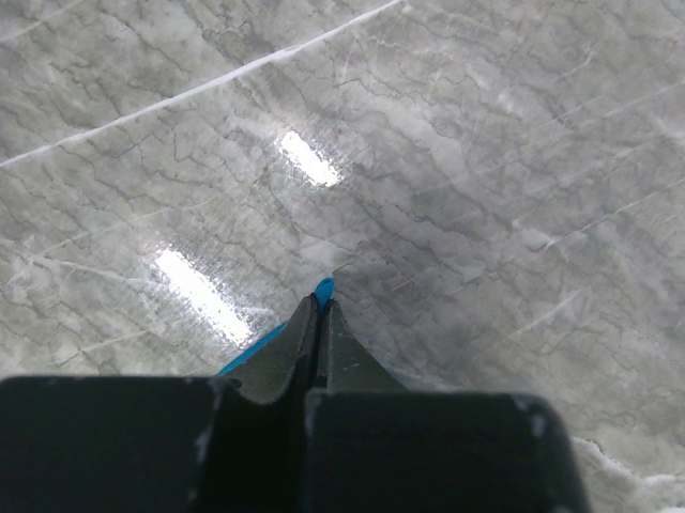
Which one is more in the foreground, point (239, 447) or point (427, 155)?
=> point (239, 447)
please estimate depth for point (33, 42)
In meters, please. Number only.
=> 0.147
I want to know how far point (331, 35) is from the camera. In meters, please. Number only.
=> 0.143
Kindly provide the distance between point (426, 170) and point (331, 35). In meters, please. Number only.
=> 0.057
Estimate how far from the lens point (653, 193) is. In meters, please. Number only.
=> 0.145
